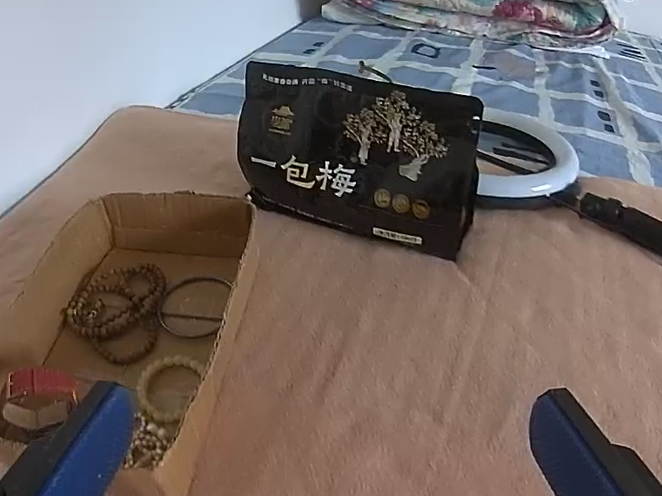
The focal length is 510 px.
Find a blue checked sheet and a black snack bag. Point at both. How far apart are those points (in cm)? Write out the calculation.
Blue checked sheet: pixel (614, 95), depth ~ 82.7 cm
Black snack bag: pixel (360, 182), depth ~ 47.2 cm
Gap across the image ~ 55.5 cm
Depth gap = 82.7 - 47.2 = 35.5 cm
Straight-line distance = sqrt(gap across the image**2 + depth gap**2) = sqrt(55.5**2 + 35.5**2) = 65.9 cm
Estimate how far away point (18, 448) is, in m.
0.248
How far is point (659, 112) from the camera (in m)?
0.795
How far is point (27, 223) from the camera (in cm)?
52.4
